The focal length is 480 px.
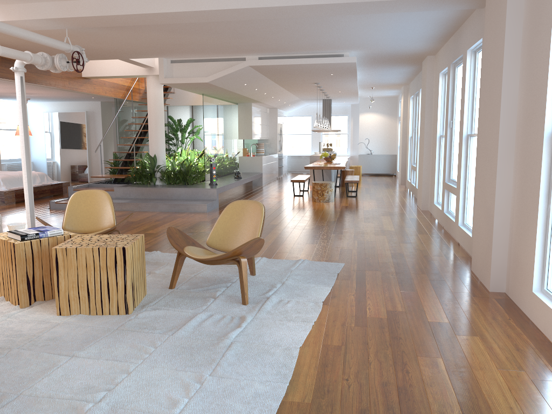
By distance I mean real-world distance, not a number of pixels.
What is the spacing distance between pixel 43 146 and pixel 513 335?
13.7m

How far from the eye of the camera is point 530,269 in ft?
11.4

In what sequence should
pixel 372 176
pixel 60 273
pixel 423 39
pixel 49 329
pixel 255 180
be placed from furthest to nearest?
pixel 372 176 > pixel 255 180 > pixel 423 39 > pixel 60 273 > pixel 49 329

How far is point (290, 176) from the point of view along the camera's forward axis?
55.1ft

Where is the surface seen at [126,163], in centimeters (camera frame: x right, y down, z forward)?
(-340, -100, 1091)

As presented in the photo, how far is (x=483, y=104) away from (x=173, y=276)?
3.20 m

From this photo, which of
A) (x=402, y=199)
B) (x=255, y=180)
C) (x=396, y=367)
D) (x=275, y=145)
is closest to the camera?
(x=396, y=367)

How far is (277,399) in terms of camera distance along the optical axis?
2.39 m

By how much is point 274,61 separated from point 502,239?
5.22m

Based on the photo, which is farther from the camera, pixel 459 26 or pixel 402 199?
pixel 402 199

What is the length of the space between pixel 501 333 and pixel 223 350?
72.8 inches

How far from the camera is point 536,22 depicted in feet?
11.3

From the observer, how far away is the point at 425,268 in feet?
15.8

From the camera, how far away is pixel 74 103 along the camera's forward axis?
529 inches

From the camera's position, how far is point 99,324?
3.36m

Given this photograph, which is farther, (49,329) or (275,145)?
(275,145)

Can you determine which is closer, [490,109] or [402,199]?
[490,109]

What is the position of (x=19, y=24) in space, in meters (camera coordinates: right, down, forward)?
(-2.98, -2.12, 5.55)

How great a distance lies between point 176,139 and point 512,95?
35.0 ft

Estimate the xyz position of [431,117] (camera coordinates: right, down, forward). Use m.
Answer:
(2.74, -1.58, 8.42)

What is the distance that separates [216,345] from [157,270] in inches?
74.9

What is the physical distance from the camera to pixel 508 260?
3974mm

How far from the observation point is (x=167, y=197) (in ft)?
30.3
